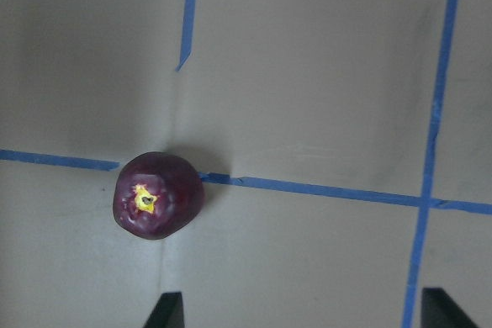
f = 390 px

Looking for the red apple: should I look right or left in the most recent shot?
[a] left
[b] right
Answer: a
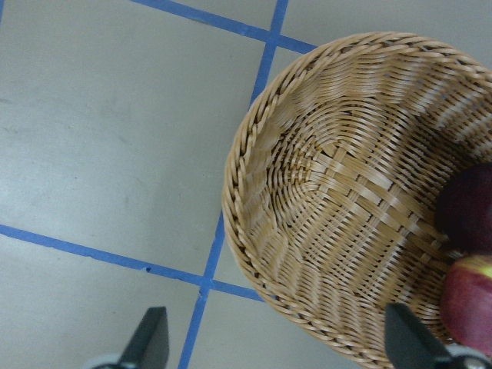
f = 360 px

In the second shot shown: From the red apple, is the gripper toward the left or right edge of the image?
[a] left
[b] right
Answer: a
